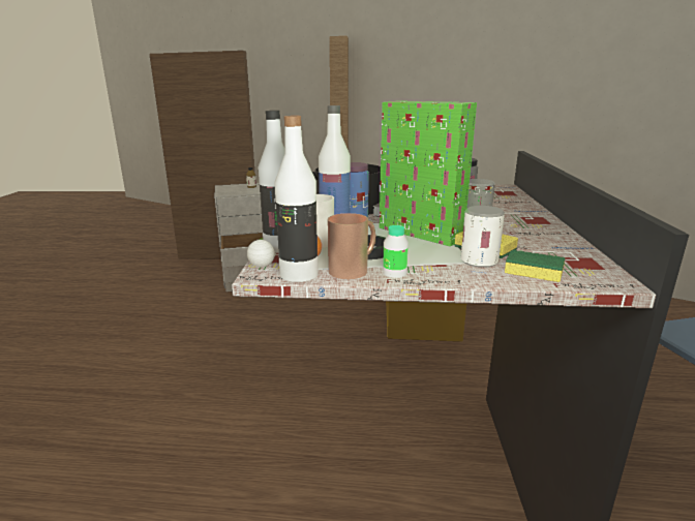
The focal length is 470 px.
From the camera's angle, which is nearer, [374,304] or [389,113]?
[389,113]

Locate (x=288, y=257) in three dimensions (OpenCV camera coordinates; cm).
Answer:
(-11.3, -0.5, 87.7)

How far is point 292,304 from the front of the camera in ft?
9.29

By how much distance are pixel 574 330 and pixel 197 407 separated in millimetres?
1476

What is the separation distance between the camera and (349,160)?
3.653ft

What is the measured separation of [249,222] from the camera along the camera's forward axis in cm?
291.6

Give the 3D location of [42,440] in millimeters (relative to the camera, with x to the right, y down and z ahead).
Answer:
(-1178, 698, 1737)

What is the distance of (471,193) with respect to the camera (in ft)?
3.92

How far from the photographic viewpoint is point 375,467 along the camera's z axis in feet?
5.44

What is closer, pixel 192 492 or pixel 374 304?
pixel 192 492

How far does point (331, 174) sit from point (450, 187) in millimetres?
273

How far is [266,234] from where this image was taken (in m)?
1.03

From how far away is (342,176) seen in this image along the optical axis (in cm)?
110.9

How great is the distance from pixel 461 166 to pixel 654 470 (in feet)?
4.55

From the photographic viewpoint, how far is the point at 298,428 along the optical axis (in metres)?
1.83

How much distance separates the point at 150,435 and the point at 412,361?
120.4cm
